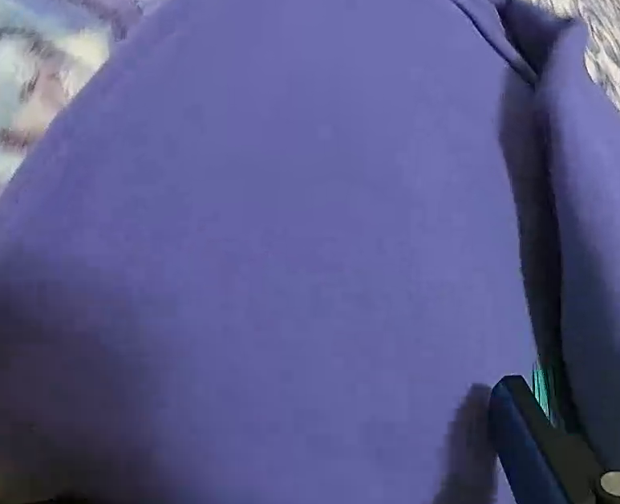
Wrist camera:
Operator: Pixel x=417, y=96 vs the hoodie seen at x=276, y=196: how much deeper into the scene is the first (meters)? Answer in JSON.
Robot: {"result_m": 0.043}
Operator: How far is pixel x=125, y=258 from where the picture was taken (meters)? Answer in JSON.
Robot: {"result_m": 0.090}
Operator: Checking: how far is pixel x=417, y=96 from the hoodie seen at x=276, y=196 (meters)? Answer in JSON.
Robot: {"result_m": 0.072}
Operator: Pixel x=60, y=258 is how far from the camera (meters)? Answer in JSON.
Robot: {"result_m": 0.083}
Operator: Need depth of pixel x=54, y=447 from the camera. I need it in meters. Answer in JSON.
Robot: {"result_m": 0.074}
